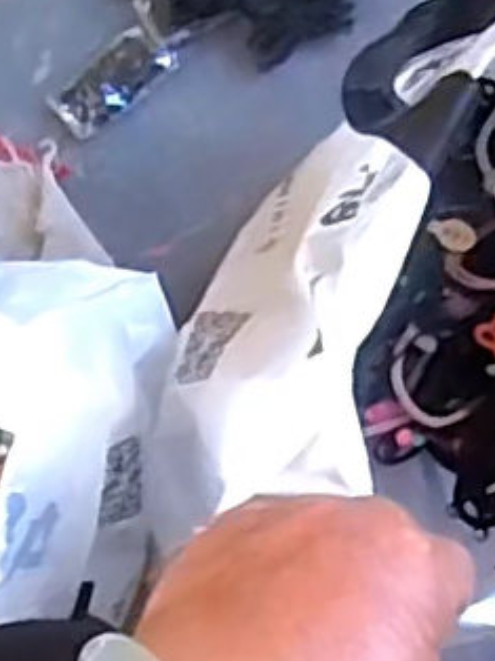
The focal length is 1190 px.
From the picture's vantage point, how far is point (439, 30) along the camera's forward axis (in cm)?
42.3

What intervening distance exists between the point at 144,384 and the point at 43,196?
13.1cm

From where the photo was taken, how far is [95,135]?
0.65 m

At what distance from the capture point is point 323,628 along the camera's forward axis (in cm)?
26.9

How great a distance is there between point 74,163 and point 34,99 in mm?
47

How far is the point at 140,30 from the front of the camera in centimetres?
65.8

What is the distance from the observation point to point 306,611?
0.894 feet

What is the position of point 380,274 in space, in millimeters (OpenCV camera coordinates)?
(39, -16, 345)

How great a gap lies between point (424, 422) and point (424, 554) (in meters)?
0.25

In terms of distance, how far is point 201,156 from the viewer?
2.106 ft

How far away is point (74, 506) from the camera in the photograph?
476mm

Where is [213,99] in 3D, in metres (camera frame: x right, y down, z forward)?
(-0.018, -0.126, 0.651)

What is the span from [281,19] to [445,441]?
10.02 inches

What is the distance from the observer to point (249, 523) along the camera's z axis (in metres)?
0.30

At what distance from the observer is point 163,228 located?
626mm

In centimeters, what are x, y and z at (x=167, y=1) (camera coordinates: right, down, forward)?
(-4.4, -18.1, 65.3)
